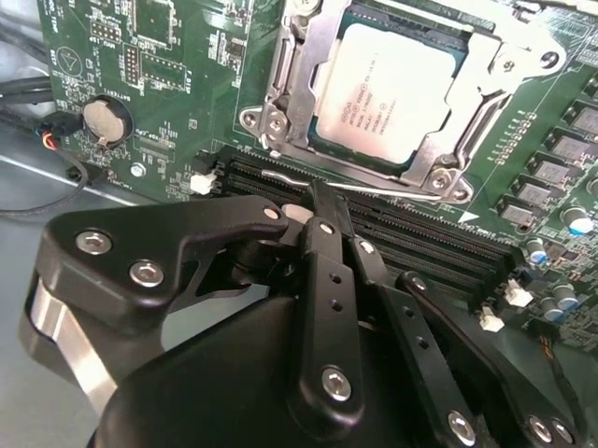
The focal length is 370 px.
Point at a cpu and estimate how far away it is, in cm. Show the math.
Position in the image: (398, 94)
Opposite edges: (364, 153), (409, 38)
Apparent size = sqrt((409 - 364)**2 + (153 - 38)**2) = 123 px
True size ~ 4.3 cm
Distance from the camera = focal length * true size / apparent size = 370 * 4.3 / 123 = 12.9 cm
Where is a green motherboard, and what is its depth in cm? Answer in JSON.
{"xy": [167, 85], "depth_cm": 15.9}
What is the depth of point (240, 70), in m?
0.148
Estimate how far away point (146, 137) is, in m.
0.178
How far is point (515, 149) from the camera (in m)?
0.141
